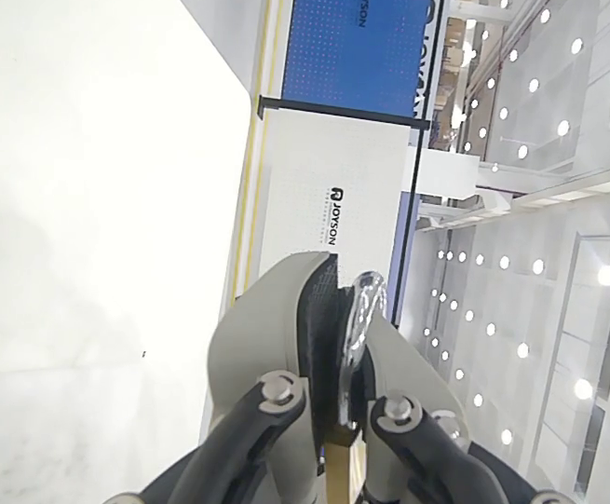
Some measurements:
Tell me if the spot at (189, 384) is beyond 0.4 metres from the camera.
yep
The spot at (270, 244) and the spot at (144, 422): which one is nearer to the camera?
the spot at (144, 422)
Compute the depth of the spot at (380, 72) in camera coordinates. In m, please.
around 3.13 metres
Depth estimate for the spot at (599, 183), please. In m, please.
around 5.71 metres
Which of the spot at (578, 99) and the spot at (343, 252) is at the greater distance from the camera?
the spot at (578, 99)
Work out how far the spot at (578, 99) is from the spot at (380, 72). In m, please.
around 4.49 metres
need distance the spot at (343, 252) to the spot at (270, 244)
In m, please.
around 0.54 metres
